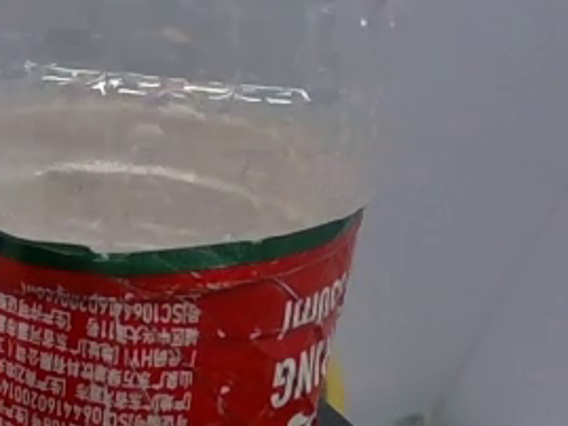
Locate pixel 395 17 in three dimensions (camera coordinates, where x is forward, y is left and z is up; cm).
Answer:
(57.2, -7.1, 12.7)

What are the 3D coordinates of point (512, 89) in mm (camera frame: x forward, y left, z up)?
(679, -172, 93)

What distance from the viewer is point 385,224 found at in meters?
0.684

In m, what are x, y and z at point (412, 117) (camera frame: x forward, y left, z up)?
(0.638, -0.092, 0.069)

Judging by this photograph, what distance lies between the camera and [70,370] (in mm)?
88

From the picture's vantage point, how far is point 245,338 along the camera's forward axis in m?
0.092

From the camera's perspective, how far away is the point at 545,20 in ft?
2.167

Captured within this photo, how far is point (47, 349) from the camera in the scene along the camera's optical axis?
0.289 ft

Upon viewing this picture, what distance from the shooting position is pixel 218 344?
0.298ft

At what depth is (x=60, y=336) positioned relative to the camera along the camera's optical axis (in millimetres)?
87

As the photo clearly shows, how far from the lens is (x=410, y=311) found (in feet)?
2.493

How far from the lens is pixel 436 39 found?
61.4 cm
